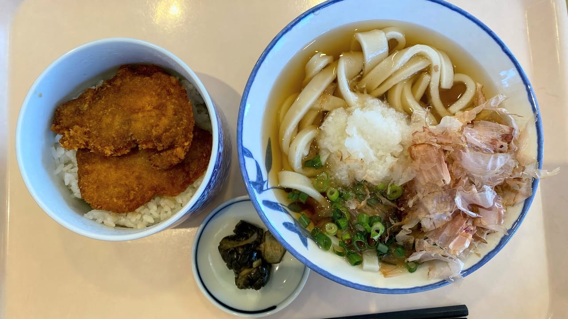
The overall length of the fried pork cutlet at 131,116 works out to 8.9 cm.
Seen from the camera, the fried pork cutlet at 131,116 lies at a depth of 25.5 cm.
The small side dish at 239,254 is roughly 8.9 cm across.
